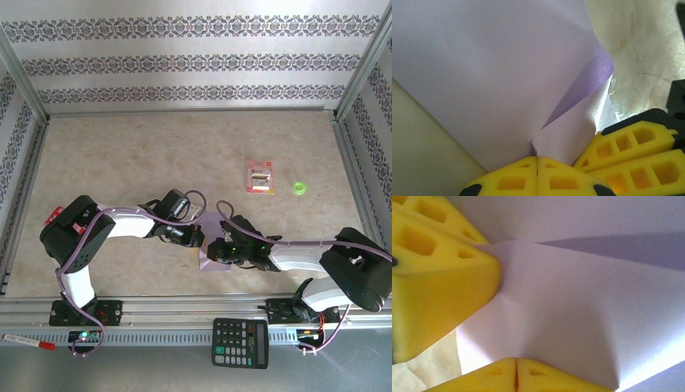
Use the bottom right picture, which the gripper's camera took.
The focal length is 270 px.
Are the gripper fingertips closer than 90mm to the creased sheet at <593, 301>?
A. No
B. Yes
B
